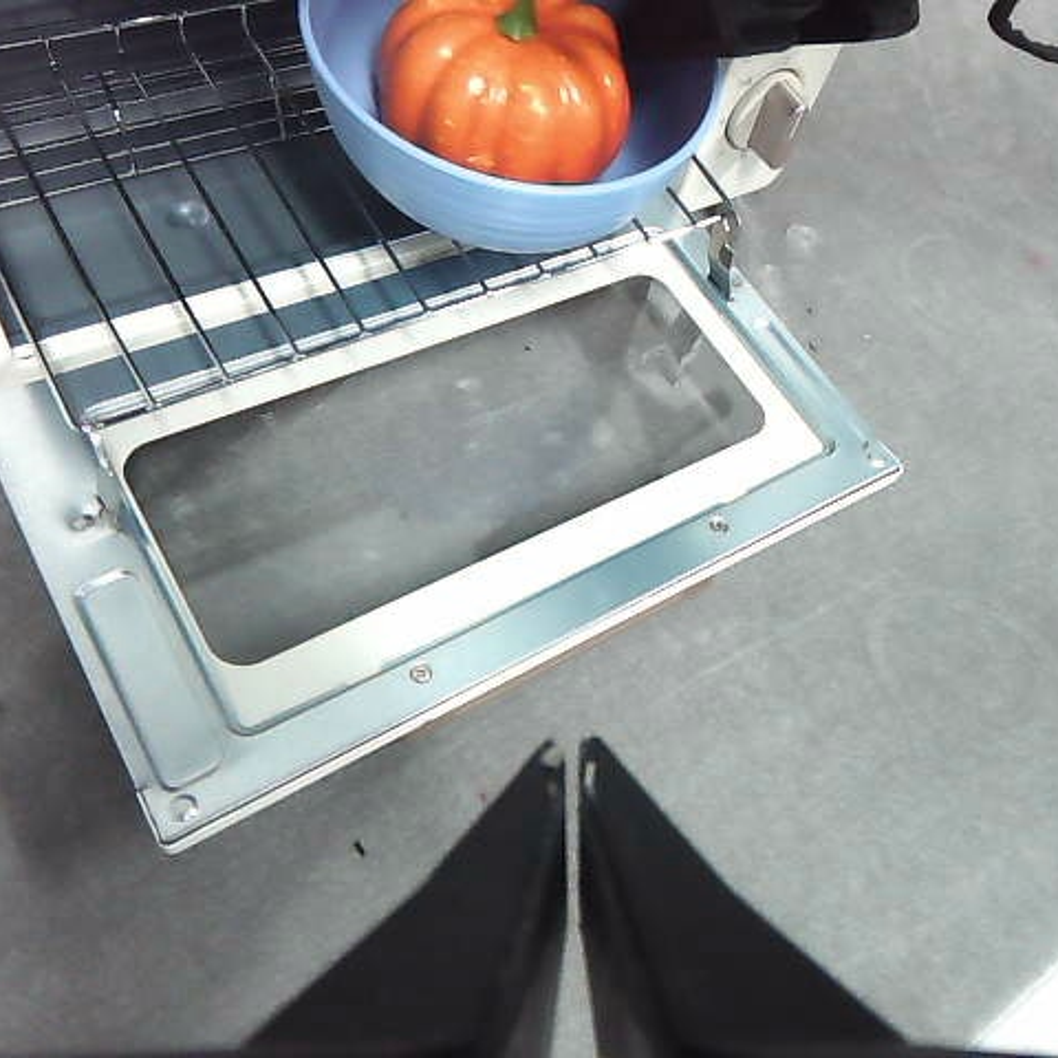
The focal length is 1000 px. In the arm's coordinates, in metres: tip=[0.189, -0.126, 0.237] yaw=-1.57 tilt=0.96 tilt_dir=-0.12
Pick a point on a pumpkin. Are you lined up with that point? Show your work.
Pumpkin: at (505, 87)
Going straight down, the gripper lands at: (459, 1029)
Gap right in the image ≈ -0.010 m (measured in the arm's xy plane; from this camera angle, the point appears right of the landing spot)
Gap up in the image ≈ 0.232 m
Image right, in the arm's axes = (cos(yaw), sin(yaw)) = (cos(-1.57), sin(-1.57)) = (0.001, -1.000)
Image up, in the arm's axes = (-sin(yaw), cos(yaw)) = (1.000, 0.001)
Move = gap right · image right + gap up · image up = -0.010 · (0.001, -1.000) + 0.232 · (1.000, 0.001) = (0.232, 0.010) m
Goal = tip + move = (0.189, -0.126) + (0.232, 0.010) = (0.421, -0.116) m
Distance to move = √(0.232² + 0.010²) = 0.232 m
Lined up (within 0.02 m)? 0.232 ≥ 0.02, so no
